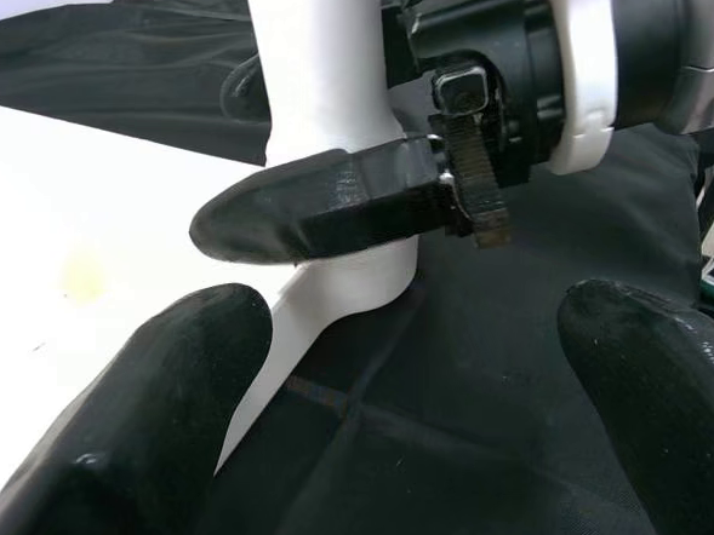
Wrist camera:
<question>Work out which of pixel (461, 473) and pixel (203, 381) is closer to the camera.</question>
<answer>pixel (203, 381)</answer>
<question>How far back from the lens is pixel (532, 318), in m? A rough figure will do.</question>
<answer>0.20</answer>
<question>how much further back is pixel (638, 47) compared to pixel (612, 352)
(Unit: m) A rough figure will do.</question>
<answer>0.03</answer>
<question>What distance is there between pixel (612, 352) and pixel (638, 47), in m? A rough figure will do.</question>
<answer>0.08</answer>
